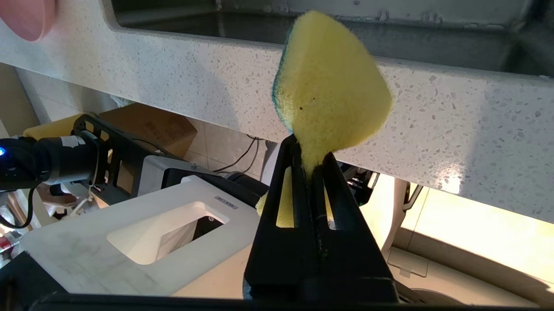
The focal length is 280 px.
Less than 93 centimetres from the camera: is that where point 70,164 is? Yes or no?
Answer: yes
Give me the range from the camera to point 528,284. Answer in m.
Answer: Close to 1.043 metres.
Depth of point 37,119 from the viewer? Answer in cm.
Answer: Estimated at 269.5 centimetres.
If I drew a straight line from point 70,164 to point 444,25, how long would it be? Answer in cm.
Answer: The distance is about 62.7 centimetres.
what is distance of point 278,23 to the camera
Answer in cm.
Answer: Depth: 43.7 centimetres.
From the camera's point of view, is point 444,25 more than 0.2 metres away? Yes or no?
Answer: yes
